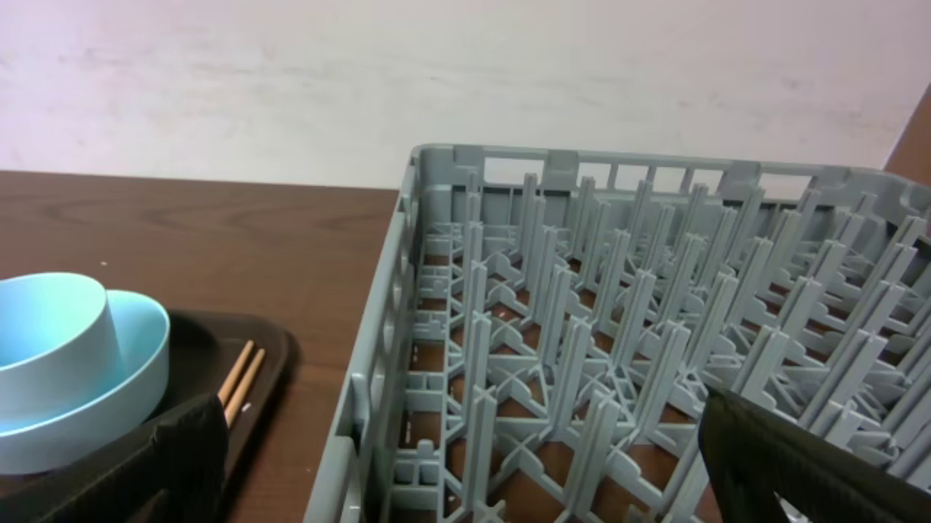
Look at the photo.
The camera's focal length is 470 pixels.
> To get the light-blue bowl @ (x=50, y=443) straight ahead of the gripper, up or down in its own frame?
down
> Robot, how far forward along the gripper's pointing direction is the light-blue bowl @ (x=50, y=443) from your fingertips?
~9.8 cm
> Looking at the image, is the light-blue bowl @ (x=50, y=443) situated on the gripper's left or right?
left
